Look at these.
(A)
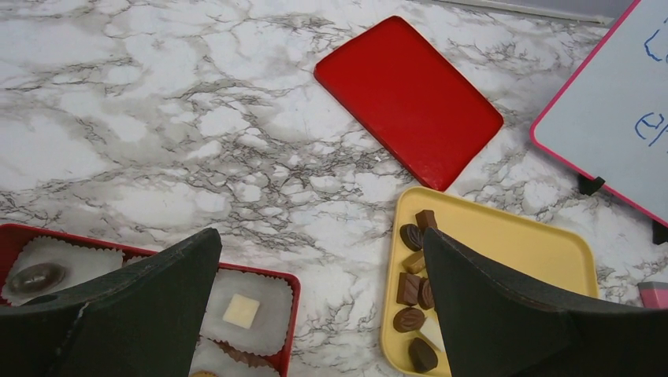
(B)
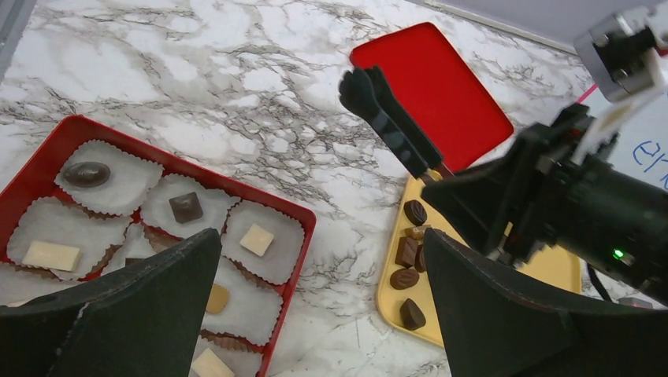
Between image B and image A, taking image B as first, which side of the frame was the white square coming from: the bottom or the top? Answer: the top
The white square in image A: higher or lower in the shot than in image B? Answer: lower
